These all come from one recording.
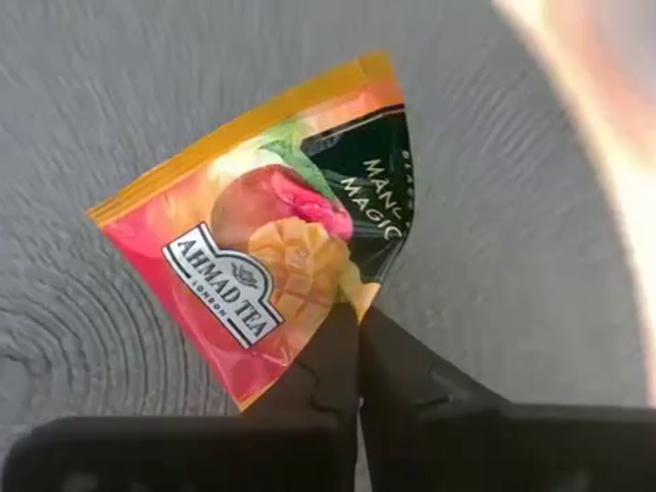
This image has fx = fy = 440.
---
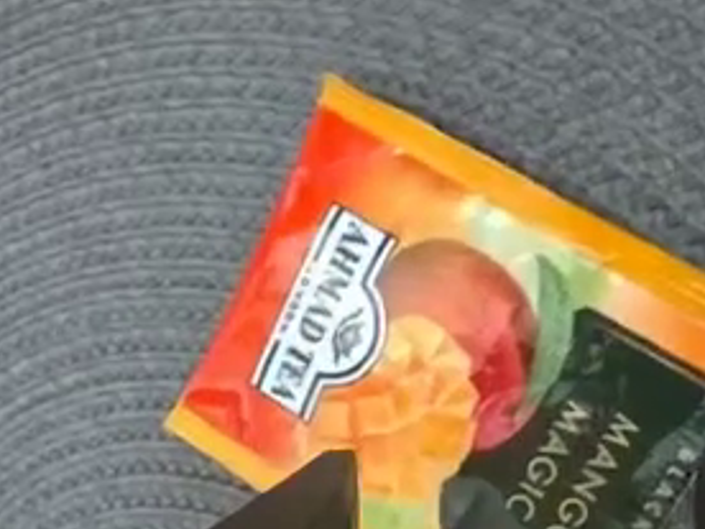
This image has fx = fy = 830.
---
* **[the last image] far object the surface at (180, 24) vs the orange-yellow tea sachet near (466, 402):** The surface at (180, 24).
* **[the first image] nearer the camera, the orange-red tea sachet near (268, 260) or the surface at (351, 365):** The surface at (351, 365).
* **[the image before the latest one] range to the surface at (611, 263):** 13.8 cm.
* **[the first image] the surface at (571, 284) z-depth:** 13.5 cm.
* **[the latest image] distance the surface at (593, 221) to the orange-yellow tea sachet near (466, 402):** 3.1 cm.
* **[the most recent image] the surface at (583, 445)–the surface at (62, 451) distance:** 9.7 cm.
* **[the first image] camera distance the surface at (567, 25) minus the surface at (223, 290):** 5.2 cm.
